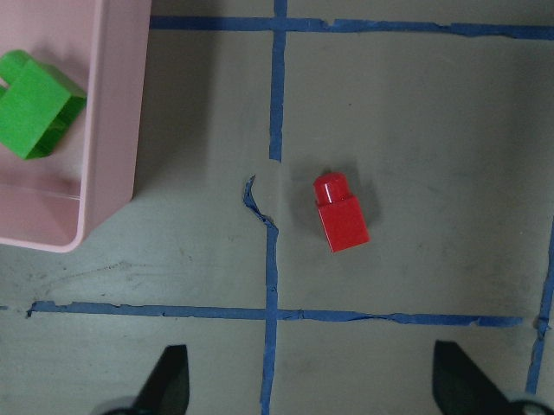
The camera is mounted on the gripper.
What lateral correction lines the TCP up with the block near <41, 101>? Left: 182 mm
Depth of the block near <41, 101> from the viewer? 284 mm
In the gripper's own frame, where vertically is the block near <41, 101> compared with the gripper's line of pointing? Up: 122 mm
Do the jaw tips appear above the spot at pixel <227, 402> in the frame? Yes
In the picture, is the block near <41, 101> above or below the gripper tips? Above
